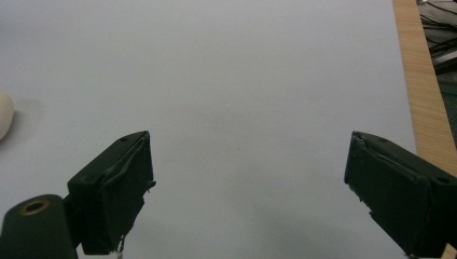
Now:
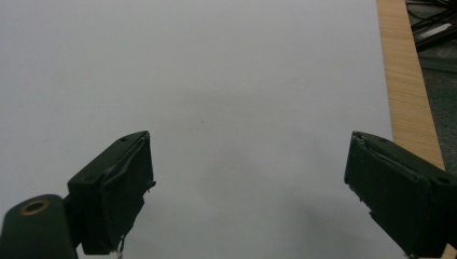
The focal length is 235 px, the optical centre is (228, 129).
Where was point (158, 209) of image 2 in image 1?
[200, 232]
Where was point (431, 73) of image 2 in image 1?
[448, 98]
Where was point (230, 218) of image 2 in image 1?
[266, 244]
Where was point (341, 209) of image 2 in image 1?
[371, 241]
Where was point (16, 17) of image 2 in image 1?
[66, 43]
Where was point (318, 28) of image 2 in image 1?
[343, 62]
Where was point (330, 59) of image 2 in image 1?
[356, 93]
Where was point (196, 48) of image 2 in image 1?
[230, 77]
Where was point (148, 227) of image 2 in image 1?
[190, 248]
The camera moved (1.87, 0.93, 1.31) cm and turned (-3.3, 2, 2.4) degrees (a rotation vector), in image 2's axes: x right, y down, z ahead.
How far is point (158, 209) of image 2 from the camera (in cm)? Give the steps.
In image 1: (200, 232)
Lens distortion: small
Without the rotation = (200, 232) rotated by (3.3, -2, -2.4) degrees = (196, 218)
Parallax in x = 196 − 158 = 38 px
Pixels from centre = 196 − 228 = -32 px
Depth = (focal length × move right − pixels from centre × move ahead) / parallax = (235 × 1.87 − (-32) × 1.31) / 38 = (439.45 − (-41.92)) / 38 = 481.37 / 38 = 12.7 cm
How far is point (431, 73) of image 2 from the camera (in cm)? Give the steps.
In image 1: (448, 98)
Lens distortion: small
Without the rotation = (448, 98) rotated by (3.3, -2, -2.4) degrees = (433, 76)
Parallax in y = 76 − 73 = 3 px, too small to triangulate
Depth ≈ 101.8 cm
